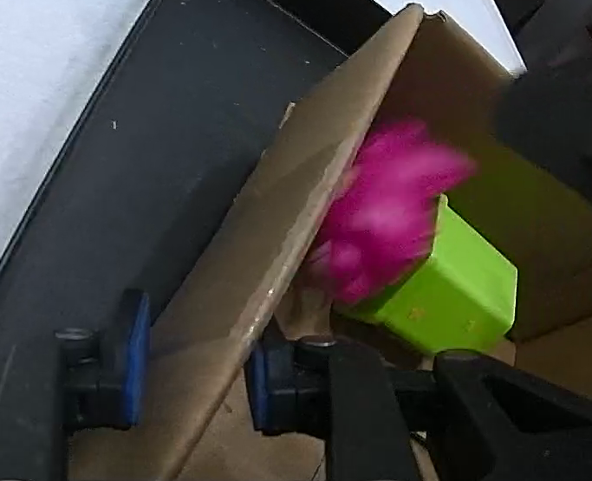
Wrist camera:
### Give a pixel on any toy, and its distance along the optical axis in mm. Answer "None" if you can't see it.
387,215, 184 millimeters

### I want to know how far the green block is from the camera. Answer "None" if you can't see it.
approximately 200 millimeters

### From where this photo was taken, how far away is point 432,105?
approximately 205 millimeters

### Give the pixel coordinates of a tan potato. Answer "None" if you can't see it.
None

